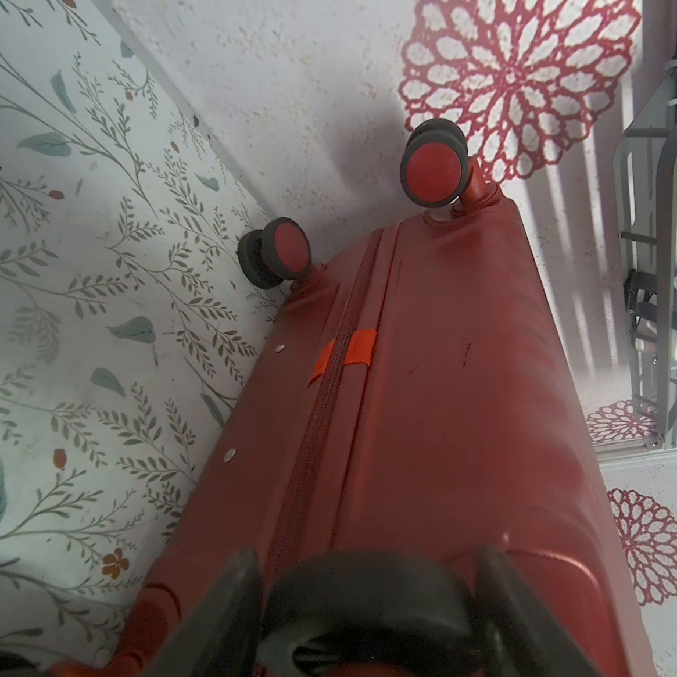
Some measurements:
**width of the red-and-black caster wheel at pixel [433, 163], in mm? Format: JSON**
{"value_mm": 55}

**Does the zipper track at pixel [297, 495] or the red-and-black caster wheel at pixel [433, 163] sit farther from the camera? Format: JSON**
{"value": "red-and-black caster wheel"}

